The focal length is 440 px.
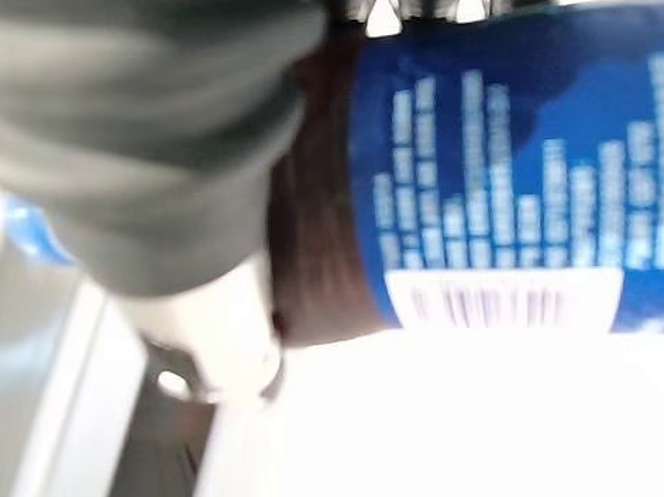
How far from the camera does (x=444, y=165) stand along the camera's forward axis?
0.065m

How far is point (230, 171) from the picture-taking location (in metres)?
0.055

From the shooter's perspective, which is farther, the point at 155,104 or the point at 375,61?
the point at 375,61

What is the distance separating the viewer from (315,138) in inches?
2.85

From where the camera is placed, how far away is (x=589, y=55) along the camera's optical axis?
0.061 m

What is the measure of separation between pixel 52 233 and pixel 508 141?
0.066 metres

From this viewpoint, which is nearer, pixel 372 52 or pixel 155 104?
pixel 155 104

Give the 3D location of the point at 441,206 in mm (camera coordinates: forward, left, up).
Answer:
(67, -17, 6)

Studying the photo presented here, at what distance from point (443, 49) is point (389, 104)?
0.042 ft

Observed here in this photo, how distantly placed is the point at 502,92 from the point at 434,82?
10 mm

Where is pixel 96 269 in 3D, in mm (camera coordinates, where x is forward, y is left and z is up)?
(69, 35, -3)

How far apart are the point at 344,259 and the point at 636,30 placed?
5.5 centimetres

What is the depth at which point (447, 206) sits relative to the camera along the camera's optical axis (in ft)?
0.218

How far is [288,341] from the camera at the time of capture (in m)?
0.091

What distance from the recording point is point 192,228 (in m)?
0.062

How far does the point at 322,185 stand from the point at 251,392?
0.050m

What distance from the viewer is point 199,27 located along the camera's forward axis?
1.71 inches

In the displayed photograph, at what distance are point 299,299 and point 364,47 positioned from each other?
46 mm

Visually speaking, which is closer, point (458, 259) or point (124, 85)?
point (124, 85)

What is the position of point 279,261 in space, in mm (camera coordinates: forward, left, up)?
(81, 9, -2)

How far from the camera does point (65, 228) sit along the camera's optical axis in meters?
0.063
